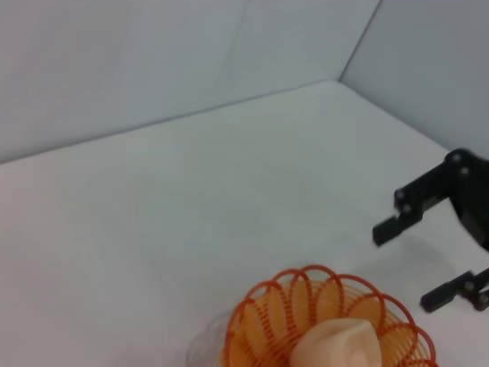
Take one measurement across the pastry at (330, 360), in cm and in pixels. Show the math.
Real span ≈ 6.0 cm
Edges: (289, 360), (381, 360)
Span in the image = 381 - 289 = 92 px
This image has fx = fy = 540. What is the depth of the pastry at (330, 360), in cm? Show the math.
Depth = focal length · real span / span in the image = 540 · 6.0 / 92 = 35.2 cm
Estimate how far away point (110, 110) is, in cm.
52.6
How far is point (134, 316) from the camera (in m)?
0.384
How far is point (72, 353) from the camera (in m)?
0.344
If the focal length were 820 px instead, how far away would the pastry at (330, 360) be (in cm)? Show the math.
Depth = focal length · real span / span in the image = 820 · 6.0 / 92 = 53.5 cm
